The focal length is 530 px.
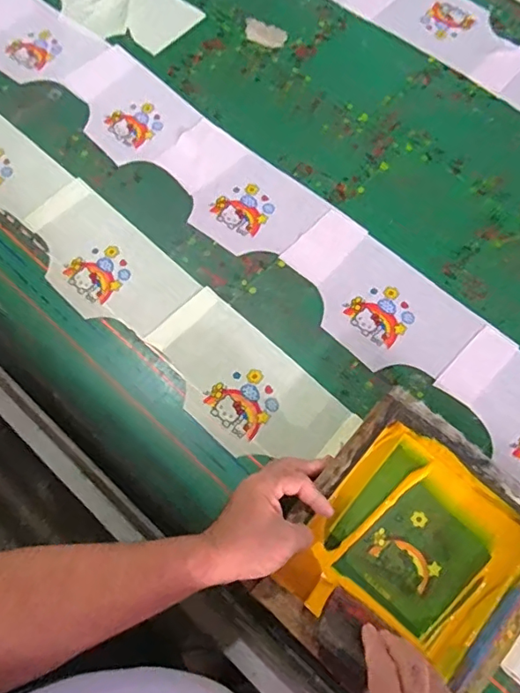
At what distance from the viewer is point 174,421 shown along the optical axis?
24.70 inches

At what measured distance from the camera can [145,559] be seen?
44.7cm

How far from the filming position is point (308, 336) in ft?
2.236

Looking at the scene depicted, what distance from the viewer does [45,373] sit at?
656 mm

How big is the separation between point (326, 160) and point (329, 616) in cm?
61.1

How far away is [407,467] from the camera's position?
604mm

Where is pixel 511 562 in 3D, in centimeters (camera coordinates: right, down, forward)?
(27.1, 23.4, 56.0)

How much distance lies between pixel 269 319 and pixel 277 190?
202mm

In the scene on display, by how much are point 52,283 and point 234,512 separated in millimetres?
400

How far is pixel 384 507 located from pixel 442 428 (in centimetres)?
10.9

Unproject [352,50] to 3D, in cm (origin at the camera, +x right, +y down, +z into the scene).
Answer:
(14.7, -46.6, 88.0)

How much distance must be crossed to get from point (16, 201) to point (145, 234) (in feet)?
0.648

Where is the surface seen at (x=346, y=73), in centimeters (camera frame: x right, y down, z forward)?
(13.4, -42.1, 85.8)

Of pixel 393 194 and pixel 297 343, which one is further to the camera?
pixel 393 194

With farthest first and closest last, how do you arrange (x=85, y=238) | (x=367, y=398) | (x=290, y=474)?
(x=85, y=238) → (x=367, y=398) → (x=290, y=474)

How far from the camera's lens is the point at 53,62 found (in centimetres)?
87.2

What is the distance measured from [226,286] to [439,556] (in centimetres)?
41.5

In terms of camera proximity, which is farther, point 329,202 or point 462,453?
point 329,202

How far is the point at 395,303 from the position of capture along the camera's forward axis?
698mm

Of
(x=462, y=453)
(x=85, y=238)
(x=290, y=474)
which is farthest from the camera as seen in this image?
(x=85, y=238)

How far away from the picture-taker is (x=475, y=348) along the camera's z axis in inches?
26.33

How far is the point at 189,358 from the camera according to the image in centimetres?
65.9

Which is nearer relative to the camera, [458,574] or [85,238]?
[458,574]
